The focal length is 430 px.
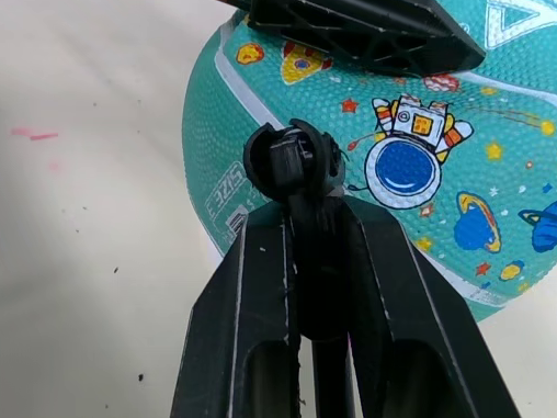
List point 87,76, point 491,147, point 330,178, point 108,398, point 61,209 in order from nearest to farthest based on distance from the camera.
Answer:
point 330,178, point 491,147, point 108,398, point 61,209, point 87,76

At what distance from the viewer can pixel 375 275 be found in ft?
0.220

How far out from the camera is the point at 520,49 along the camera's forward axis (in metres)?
0.129

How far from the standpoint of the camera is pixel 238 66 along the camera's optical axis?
0.137m

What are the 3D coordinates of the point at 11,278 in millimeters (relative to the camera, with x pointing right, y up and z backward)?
(-119, -31, -186)

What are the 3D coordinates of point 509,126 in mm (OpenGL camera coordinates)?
(66, 23, -120)

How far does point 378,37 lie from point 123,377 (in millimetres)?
164

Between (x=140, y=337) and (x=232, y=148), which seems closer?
(x=232, y=148)

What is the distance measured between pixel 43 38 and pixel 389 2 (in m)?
0.276

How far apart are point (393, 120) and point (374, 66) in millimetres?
18

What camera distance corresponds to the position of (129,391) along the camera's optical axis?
17.7cm

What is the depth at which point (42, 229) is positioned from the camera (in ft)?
0.673

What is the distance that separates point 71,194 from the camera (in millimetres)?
223

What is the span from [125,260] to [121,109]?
11.6 centimetres

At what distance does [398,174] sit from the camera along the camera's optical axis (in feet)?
0.388

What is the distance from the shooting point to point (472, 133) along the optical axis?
4.72 inches

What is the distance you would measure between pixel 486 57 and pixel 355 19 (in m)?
0.044

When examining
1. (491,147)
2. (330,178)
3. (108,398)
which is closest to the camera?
(330,178)

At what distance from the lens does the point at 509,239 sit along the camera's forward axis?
12.0 cm

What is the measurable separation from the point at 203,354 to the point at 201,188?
3.62 inches

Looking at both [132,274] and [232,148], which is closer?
[232,148]

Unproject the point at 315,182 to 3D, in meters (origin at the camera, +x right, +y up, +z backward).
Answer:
(0.007, 0.005, -0.086)

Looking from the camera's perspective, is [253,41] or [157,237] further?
[157,237]
